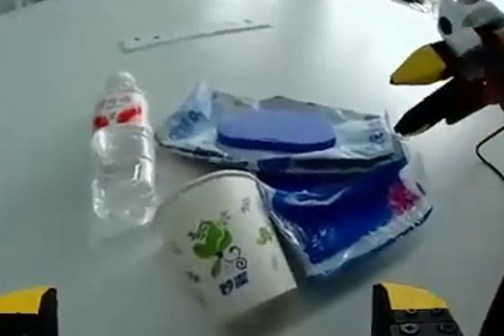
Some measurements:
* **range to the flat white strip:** 19 inches
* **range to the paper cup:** 6 inches
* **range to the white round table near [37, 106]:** 13 inches
